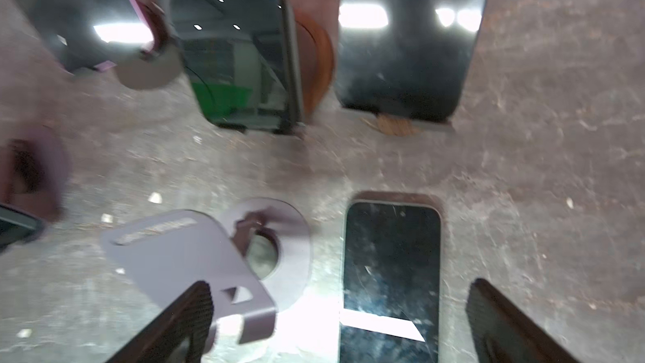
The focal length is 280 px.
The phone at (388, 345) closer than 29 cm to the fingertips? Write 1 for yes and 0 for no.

1

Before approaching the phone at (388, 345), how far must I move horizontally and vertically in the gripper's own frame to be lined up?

3.8 cm right, 11.9 cm down

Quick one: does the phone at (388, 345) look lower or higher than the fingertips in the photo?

lower

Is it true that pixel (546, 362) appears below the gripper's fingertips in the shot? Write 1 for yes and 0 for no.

1

